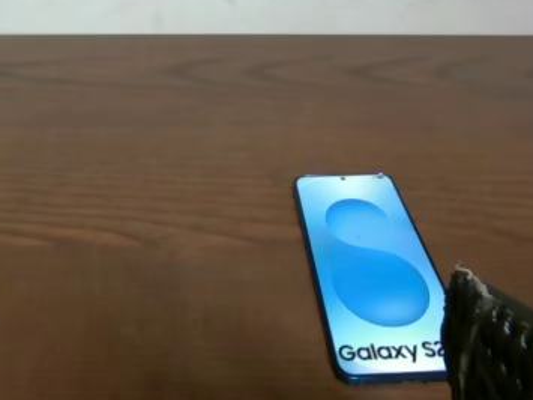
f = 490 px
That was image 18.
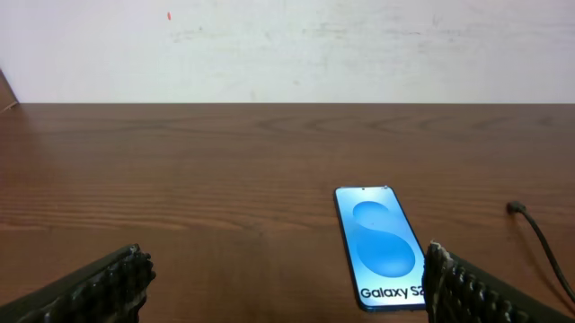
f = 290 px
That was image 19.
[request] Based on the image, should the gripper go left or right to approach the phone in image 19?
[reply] right
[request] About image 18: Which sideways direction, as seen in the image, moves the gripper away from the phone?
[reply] left
